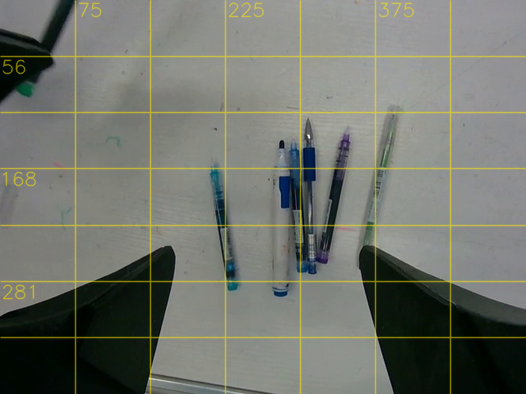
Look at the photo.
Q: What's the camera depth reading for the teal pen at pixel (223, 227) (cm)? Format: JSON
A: {"estimate_cm": 29.3}
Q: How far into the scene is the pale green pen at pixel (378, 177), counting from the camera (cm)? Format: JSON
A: {"estimate_cm": 27.7}
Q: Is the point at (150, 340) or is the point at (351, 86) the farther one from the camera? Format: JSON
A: {"estimate": "point at (351, 86)"}
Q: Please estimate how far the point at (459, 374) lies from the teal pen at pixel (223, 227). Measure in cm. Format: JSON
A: {"estimate_cm": 23.6}
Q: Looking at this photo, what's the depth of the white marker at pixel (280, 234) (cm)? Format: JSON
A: {"estimate_cm": 28.8}
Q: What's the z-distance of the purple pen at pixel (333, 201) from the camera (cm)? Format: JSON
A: {"estimate_cm": 28.3}
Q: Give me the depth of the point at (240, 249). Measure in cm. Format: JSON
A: {"estimate_cm": 30.1}
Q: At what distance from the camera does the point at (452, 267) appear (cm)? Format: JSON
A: {"estimate_cm": 28.7}
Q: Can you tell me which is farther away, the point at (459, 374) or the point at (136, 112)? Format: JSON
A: {"estimate": "point at (136, 112)"}
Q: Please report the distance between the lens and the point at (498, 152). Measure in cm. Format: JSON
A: {"estimate_cm": 27.4}
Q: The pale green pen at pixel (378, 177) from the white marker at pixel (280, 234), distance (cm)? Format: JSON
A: {"estimate_cm": 9.8}
